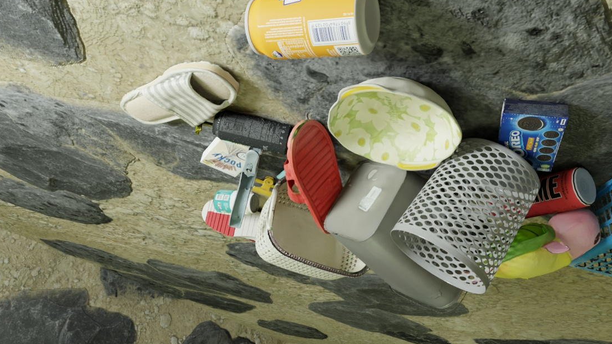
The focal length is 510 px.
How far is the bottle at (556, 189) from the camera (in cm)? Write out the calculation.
Edge pixels: (529, 209), (596, 195)
Actual size parallel to the image plane ≈ 11.3 cm
Size in pixels = √((596 - 529)² + (209 - 195)²) = 68 px
Depth = focal length × actual size / size in pixels = 510 × 11.3 / 68 = 84.8 cm
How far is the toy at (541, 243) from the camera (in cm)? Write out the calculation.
Edge pixels: (494, 273), (600, 237)
Actual size parallel to the image plane ≈ 18.1 cm
Size in pixels = √((600 - 494)² + (273 - 237)²) = 112 px
Depth = focal length × actual size / size in pixels = 510 × 18.1 / 112 = 82.4 cm
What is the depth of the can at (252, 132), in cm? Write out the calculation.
Edge pixels: (213, 120), (287, 140)
Actual size parallel to the image plane ≈ 13.2 cm
Size in pixels = √((287 - 213)² + (140 - 120)²) = 77 px
Depth = focal length × actual size / size in pixels = 510 × 13.2 / 77 = 87.4 cm
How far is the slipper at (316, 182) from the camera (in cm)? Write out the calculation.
Edge pixels: (299, 121), (325, 232)
Actual size parallel to the image plane ≈ 20.4 cm
Size in pixels = √((325 - 299)² + (232 - 121)²) = 114 px
Depth = focal length × actual size / size in pixels = 510 × 20.4 / 114 = 91.3 cm
